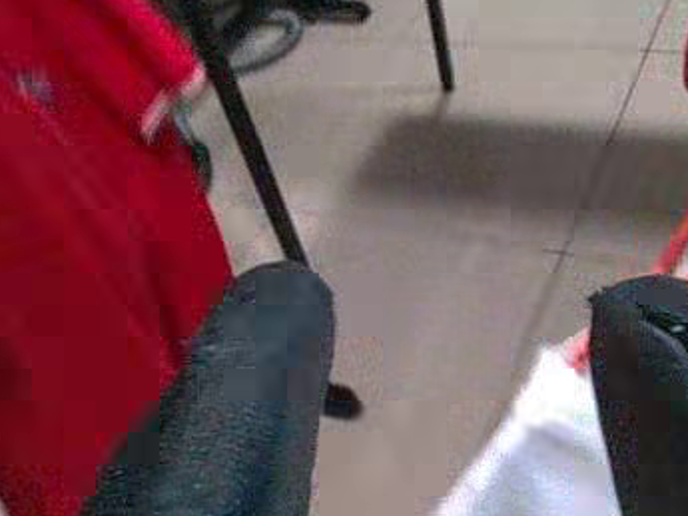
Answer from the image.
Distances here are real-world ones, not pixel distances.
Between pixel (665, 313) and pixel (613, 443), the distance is 16 millimetres.
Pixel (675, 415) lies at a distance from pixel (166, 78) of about 726 millimetres.
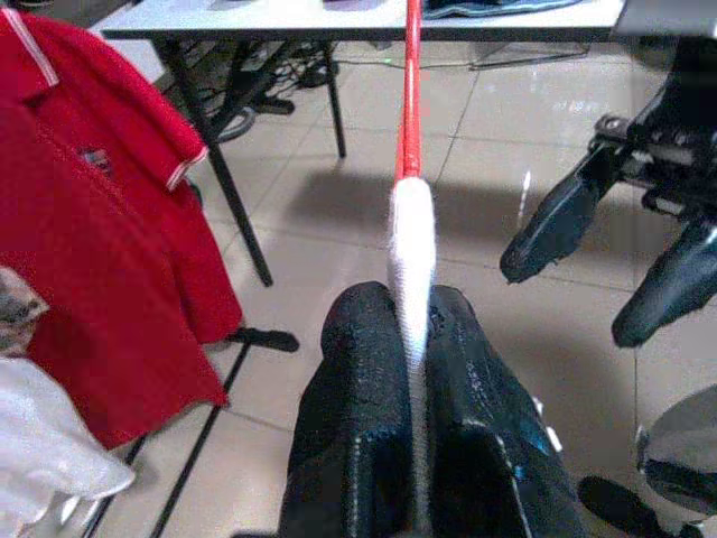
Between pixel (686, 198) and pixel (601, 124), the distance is 49 millimetres.
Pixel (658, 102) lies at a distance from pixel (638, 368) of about 927 millimetres.
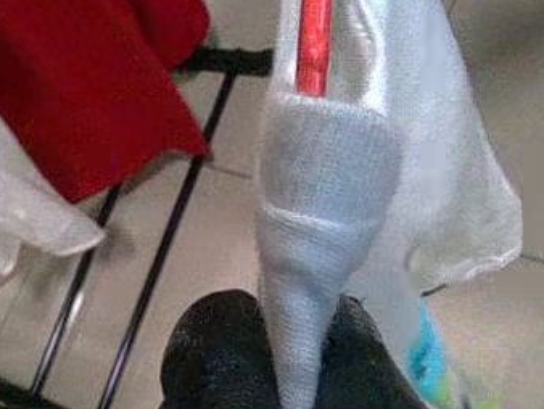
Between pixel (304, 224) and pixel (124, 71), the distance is 804 millimetres.
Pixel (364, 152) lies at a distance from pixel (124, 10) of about 762 millimetres.
